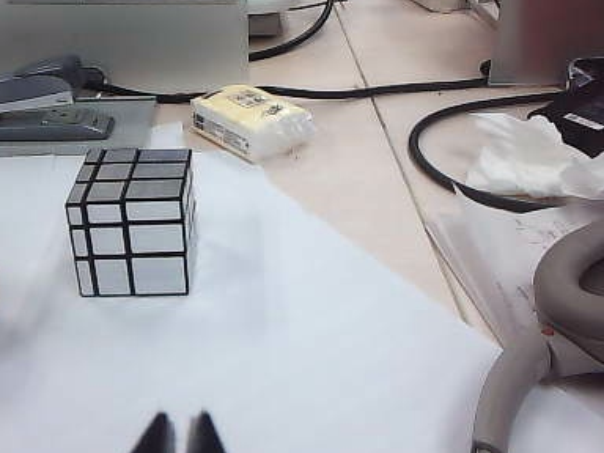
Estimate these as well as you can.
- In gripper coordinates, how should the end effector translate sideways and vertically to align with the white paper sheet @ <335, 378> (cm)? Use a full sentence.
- The in-plane displacement from the gripper axis to the white paper sheet @ <335, 378> amounts to 4.4 cm right and 17.3 cm down.
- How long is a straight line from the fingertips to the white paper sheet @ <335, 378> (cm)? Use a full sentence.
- Right now, the white paper sheet @ <335, 378> is 23.7 cm from the gripper tips.
